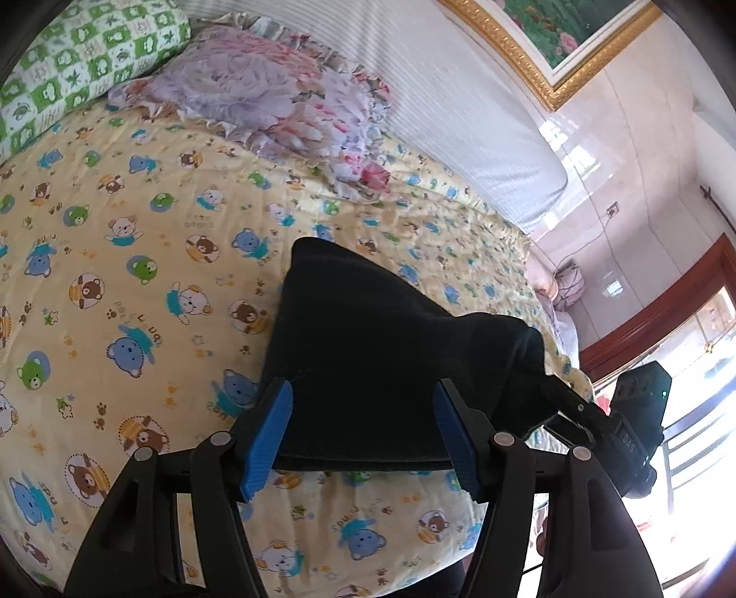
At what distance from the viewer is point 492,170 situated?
64.4 centimetres

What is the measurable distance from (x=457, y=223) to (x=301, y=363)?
0.513 m

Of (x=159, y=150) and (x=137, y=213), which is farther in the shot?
(x=159, y=150)

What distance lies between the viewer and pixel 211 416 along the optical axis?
15.1 cm

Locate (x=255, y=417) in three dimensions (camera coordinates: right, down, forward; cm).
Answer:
(-3.5, 3.6, 8.4)

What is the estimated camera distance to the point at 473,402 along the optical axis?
0.178 m

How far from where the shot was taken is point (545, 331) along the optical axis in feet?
1.751

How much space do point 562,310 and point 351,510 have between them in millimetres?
1907

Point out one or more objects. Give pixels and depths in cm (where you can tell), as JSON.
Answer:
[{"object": "floral pillow", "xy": [276, 97], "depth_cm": 29.9}, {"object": "dark folded pants", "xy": [368, 350], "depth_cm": 16.4}, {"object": "yellow bear-print quilt", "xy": [138, 258], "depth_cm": 16.5}, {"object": "green checked pillow", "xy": [69, 65]}]

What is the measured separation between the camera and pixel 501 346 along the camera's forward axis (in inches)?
7.77

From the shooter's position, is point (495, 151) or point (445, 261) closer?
point (445, 261)

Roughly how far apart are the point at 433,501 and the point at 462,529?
0.154 feet

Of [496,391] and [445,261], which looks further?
[445,261]

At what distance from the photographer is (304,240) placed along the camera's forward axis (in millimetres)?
213

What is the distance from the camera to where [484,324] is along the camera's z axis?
0.673ft

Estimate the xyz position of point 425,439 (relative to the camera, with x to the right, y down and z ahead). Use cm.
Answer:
(3.8, 7.7, 15.4)

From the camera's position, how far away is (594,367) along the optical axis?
1391 millimetres

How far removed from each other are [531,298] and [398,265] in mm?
442
